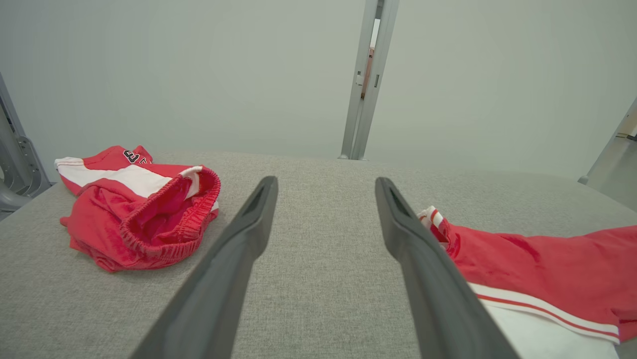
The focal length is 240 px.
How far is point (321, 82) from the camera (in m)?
0.705
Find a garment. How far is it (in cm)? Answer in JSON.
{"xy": [145, 211], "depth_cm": 21.1}
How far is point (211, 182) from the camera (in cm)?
25.6
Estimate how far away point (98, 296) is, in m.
0.199
